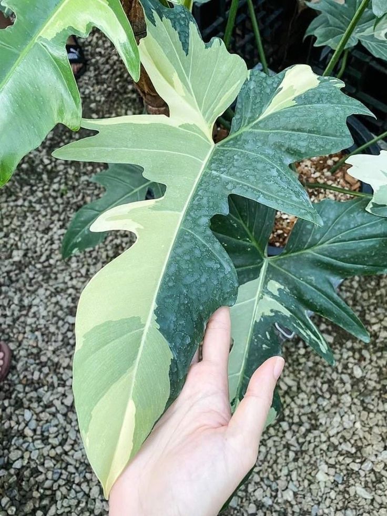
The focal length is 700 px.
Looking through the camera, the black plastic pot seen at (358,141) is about 0.908 m away.
